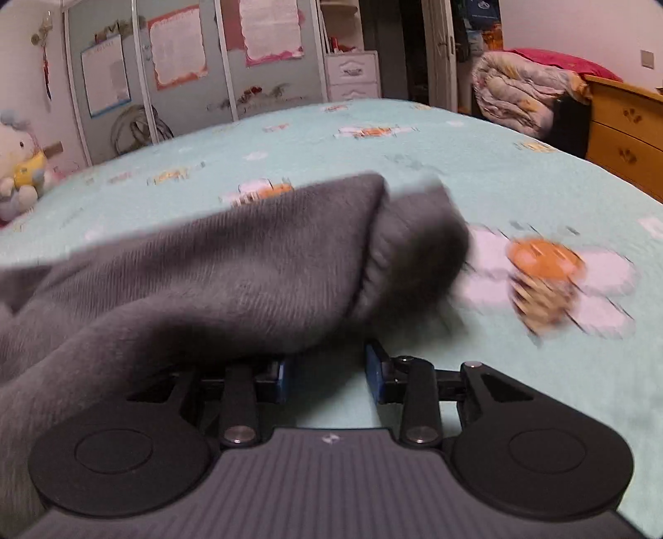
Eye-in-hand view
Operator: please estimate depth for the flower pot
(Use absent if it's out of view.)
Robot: absent
